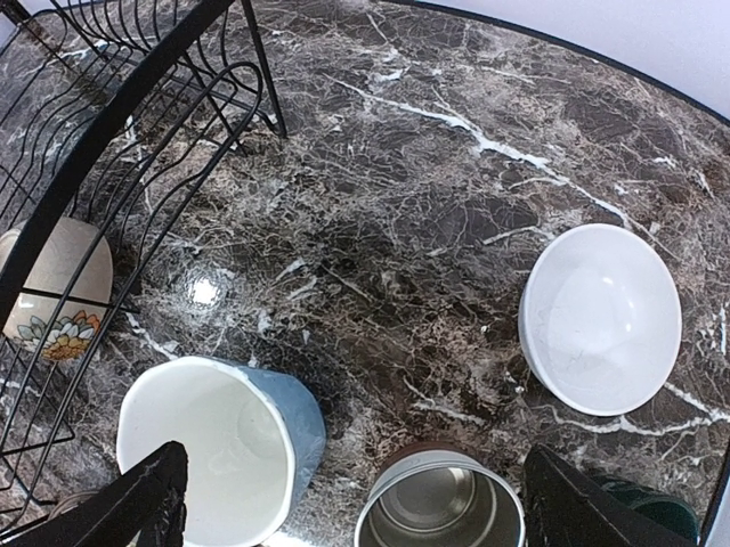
Approaching the light blue ceramic mug at (x=249, y=424) to sweep it apart from the dark green mug at (x=645, y=500): come at it from the left or right, in camera terms? Return JSON. Answer: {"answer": "right"}
If the dark green mug at (x=645, y=500) gets picked up only if it is not closer to the camera than the light blue ceramic mug at (x=249, y=424), does the dark green mug at (x=645, y=500) get picked up? Return JSON. Answer: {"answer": "no"}
In a horizontally flipped, selfie-style version of this photo, is the white bowl at (x=599, y=307) on the left or right? Return JSON. Answer: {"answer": "left"}
Moving the light blue ceramic mug at (x=249, y=424) and the dark green mug at (x=645, y=500) only sideways so that one eclipses the other as seen from the camera, which gets eclipsed, the light blue ceramic mug at (x=249, y=424) or the dark green mug at (x=645, y=500)? Return JSON. Answer: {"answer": "the light blue ceramic mug"}
If you cut the photo vertically between the dark green mug at (x=645, y=500) and the light blue ceramic mug at (x=249, y=424), would the light blue ceramic mug at (x=249, y=424) be on the right-hand piece? Return JSON. Answer: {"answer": "no"}
